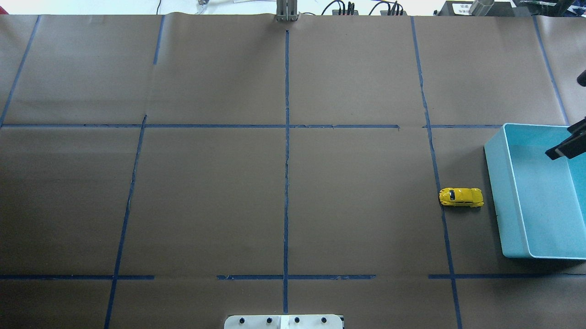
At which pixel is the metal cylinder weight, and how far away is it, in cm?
(478, 7), 107.8 cm
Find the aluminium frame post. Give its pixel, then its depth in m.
(287, 10), 0.990 m
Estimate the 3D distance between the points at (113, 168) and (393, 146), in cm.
75.8
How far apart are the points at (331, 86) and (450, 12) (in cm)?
53.3
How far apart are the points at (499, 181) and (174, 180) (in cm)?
82.7
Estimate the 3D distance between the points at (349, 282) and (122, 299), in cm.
52.6
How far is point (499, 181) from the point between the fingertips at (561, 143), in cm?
17.7
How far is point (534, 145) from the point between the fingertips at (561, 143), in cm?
25.6
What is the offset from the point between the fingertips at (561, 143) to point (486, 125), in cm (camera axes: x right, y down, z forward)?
0.5, -6.6, 26.0
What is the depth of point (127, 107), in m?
0.915
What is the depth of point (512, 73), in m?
0.974
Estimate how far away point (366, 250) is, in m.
0.785
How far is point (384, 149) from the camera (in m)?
0.879
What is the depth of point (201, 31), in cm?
102.1
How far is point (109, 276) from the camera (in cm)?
75.3
